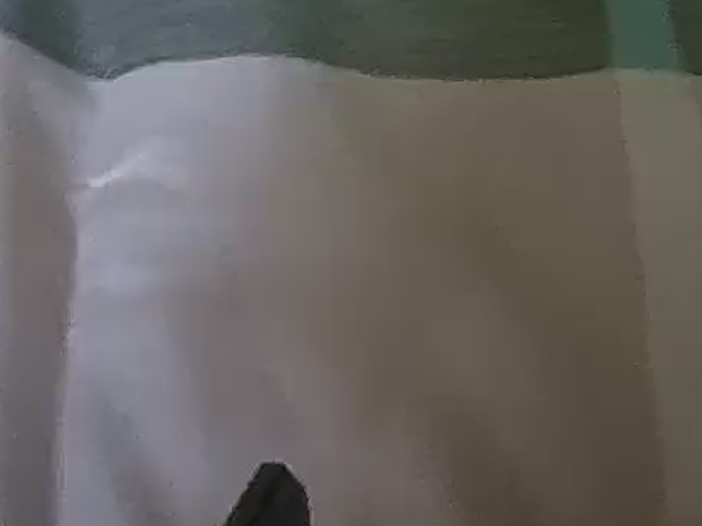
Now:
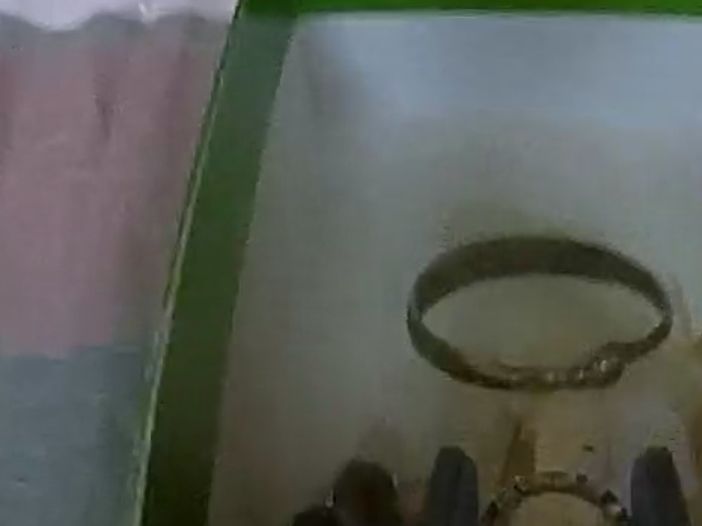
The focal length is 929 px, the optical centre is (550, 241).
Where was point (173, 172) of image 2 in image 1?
out of view
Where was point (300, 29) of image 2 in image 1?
out of view
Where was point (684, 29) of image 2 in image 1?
out of view
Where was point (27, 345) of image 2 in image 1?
out of view
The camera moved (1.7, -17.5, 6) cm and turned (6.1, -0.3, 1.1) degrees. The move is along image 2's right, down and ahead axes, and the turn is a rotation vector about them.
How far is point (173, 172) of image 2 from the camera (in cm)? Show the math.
In image 1: out of view, so can't triangulate
Depth by eye: about 24.9 cm
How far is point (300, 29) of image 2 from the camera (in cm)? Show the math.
In image 1: out of view, so can't triangulate
Depth by eye: about 22.8 cm
